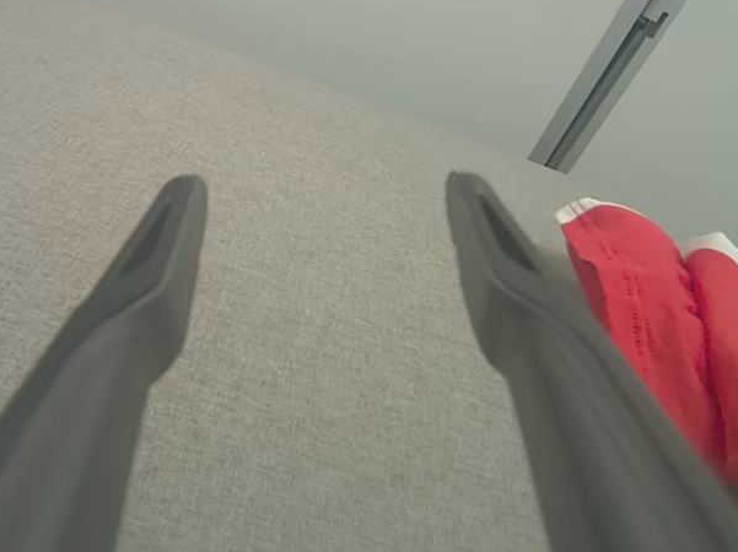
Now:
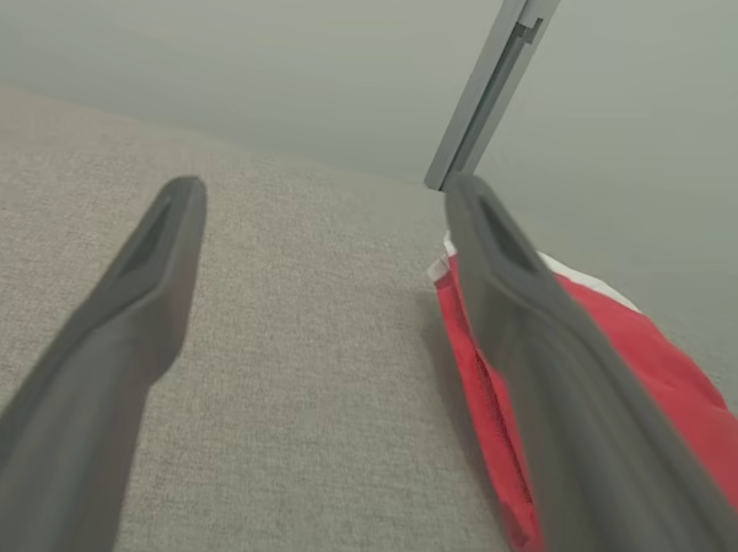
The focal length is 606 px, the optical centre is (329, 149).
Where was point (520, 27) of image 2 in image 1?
[643, 20]
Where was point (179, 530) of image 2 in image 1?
[336, 379]
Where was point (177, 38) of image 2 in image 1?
[306, 1]
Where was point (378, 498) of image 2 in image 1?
[498, 392]
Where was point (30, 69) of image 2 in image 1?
[171, 18]
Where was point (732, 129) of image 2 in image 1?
out of view
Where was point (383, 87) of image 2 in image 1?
[496, 67]
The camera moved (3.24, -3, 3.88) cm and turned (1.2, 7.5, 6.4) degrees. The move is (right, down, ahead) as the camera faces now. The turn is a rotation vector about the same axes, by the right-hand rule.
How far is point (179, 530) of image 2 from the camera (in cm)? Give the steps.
Same point in image 1: (336, 379)
Lens distortion: small
Without the rotation = (336, 379) rotated by (-1.2, -7.5, -6.4) degrees = (283, 397)
Shift in y = 397 - 530 = -133 px
Pixels from centre = 397 - 149 = 248 px
Depth = (focal length · move down - pixels from centre · move ahead) / shift = (606 · (-3) - 248 · 3.88) / (-133) = (-1818 - 962.24) / (-133) = -2780.24 / (-133) = 20.9 cm
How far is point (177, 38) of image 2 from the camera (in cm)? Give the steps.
Same point in image 1: (306, 1)
Lens distortion: small
Without the rotation = (306, 1) rotated by (-1.2, -7.5, -6.4) degrees = (210, 20)
Shift in x = 210 - 177 = 33 px
Pixels from centre = 210 - 329 = -119 px
Depth = (focal length · move right - pixels from centre · move ahead) / shift = (606 · 3.24 - (-119) · 3.88) / 33 = (1963.44 - (-461.72)) / 33 = 2425.16 / 33 = 73.5 cm
